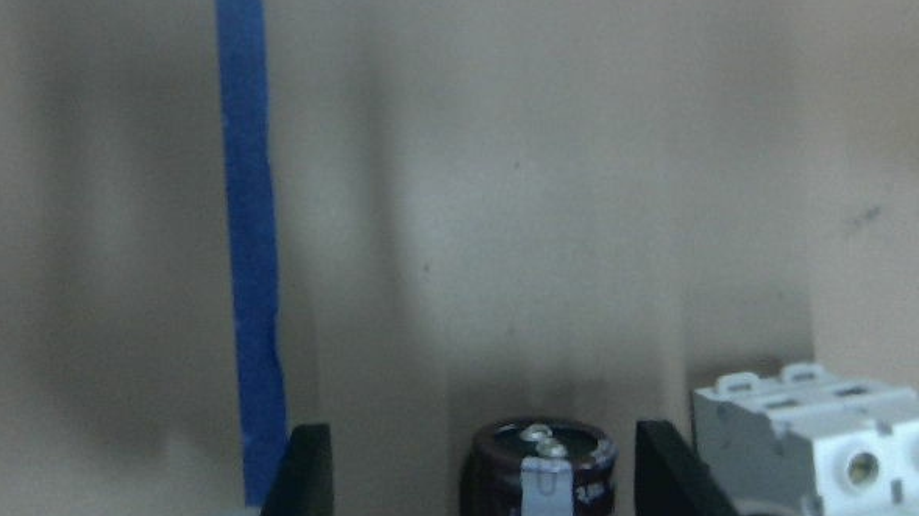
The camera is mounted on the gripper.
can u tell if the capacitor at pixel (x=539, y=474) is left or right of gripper Right
